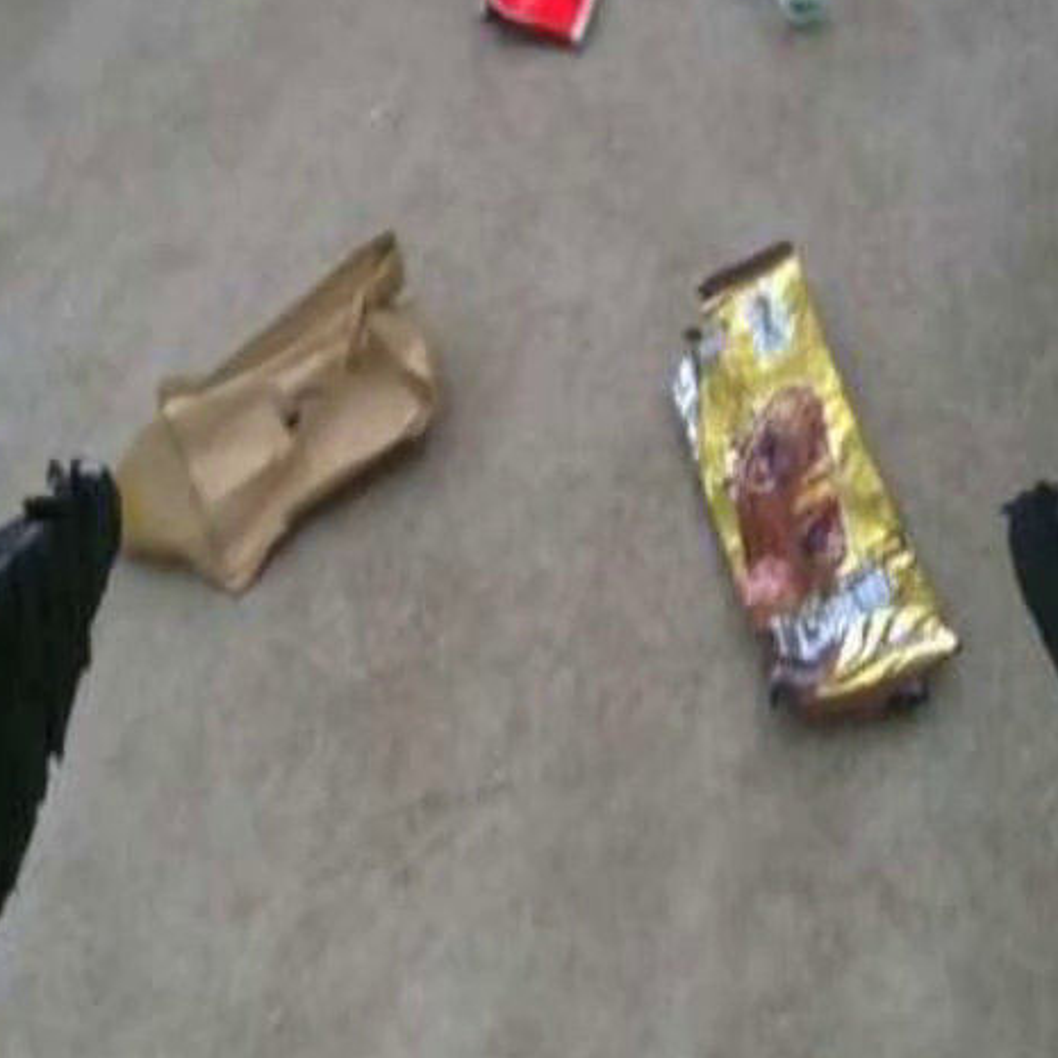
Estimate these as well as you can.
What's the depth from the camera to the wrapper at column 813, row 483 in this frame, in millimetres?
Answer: 493 millimetres
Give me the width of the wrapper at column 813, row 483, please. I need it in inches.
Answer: 2.9 inches
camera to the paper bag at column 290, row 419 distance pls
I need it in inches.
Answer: 21.6 inches
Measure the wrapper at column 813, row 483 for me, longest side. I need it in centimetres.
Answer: 20.1 centimetres
